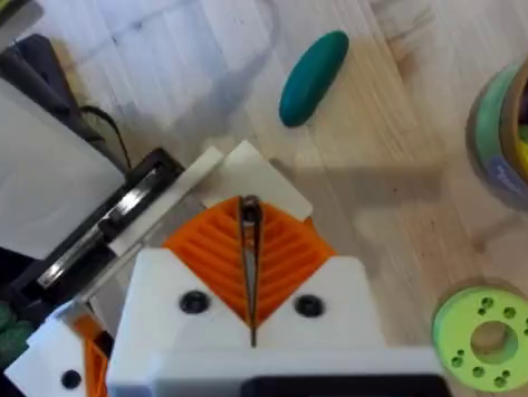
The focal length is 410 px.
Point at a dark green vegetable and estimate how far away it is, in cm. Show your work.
Pixel: (315, 77)
Opposite edges: (282, 123), (341, 30)
Span in the image = sqrt((341 - 282)^2 + (123 - 30)^2) = 110 px
Physical span ≈ 9.1 cm
Depth = focal length * physical span / span in the image = 410 * 9.1 / 110 = 33.9 cm
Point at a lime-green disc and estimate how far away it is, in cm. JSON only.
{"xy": [490, 328], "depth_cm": 36.2}
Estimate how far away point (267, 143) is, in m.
0.378
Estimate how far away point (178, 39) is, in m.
0.382
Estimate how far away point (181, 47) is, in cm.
38.2
